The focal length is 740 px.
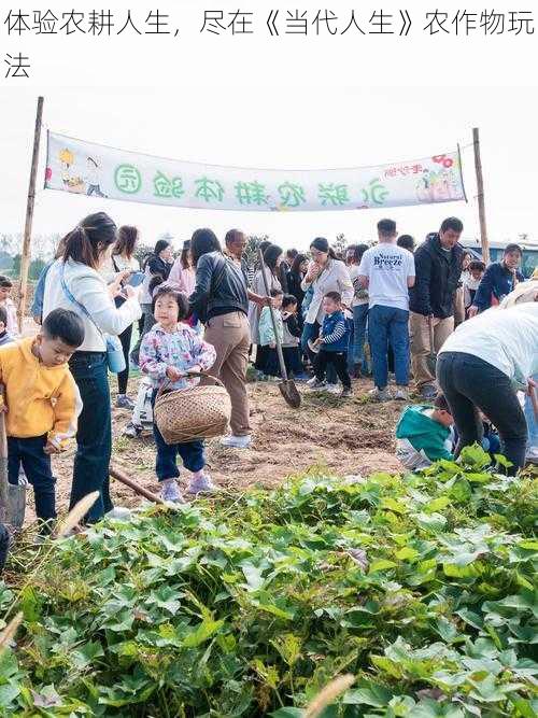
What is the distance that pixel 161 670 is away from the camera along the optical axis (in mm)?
1692

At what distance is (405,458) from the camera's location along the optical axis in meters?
4.27

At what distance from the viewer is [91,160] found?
8.83 metres

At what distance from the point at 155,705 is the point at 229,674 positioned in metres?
0.19

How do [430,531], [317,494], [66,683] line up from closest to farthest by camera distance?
1. [66,683]
2. [430,531]
3. [317,494]

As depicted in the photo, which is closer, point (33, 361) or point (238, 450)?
point (33, 361)

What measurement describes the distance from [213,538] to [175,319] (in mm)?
2638

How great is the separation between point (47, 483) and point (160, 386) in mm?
1110

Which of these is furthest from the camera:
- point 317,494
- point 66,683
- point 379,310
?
point 379,310

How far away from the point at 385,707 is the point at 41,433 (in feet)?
8.09

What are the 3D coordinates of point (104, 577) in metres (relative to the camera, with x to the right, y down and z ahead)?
(-0.47, 0.62, 2.12)

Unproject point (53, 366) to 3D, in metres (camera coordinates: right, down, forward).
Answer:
(-1.01, 0.04, 3.47)

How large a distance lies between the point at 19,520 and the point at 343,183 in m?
8.20

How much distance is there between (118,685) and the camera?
1.72 m

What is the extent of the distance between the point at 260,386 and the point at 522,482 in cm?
602

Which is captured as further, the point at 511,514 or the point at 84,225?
the point at 84,225

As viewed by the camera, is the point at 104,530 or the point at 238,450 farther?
the point at 238,450

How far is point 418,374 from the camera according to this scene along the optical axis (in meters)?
8.05

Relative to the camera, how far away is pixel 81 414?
374cm

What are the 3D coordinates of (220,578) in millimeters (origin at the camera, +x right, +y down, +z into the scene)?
(-139, 623, 2111)

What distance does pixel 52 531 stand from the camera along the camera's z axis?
2811 mm

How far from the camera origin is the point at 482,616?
193 cm

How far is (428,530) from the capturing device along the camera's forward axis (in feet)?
7.68
